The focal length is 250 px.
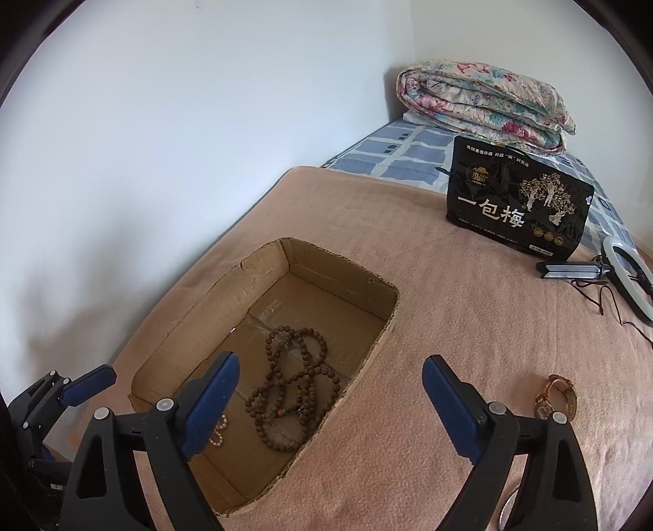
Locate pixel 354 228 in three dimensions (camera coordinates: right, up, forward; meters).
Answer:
(0.041, 0.089, 0.387)

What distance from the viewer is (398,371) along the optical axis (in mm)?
238

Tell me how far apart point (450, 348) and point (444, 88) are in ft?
3.08

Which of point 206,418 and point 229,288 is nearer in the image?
point 206,418

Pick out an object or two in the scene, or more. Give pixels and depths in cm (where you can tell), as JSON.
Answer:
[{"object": "pearl string", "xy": [218, 435]}, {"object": "brown beads", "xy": [294, 380], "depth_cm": 23.3}, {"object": "watch", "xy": [557, 394]}, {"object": "ring light", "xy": [625, 266]}]

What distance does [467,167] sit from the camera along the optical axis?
0.977 ft

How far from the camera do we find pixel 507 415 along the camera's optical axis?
0.198 feet

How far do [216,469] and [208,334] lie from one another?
15.1 centimetres

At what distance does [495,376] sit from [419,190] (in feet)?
1.17

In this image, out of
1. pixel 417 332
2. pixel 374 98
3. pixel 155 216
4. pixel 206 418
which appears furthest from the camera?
pixel 374 98

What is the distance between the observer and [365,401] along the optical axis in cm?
22.3

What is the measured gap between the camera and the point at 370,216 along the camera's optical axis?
1.329 feet

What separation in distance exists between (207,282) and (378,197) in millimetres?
326

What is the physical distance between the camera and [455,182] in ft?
1.05

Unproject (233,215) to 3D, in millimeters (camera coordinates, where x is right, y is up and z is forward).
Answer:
(-181, 132, 441)

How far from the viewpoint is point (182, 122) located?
27.5 centimetres

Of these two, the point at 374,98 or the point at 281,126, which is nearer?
the point at 281,126

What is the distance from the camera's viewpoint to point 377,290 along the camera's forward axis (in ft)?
0.80
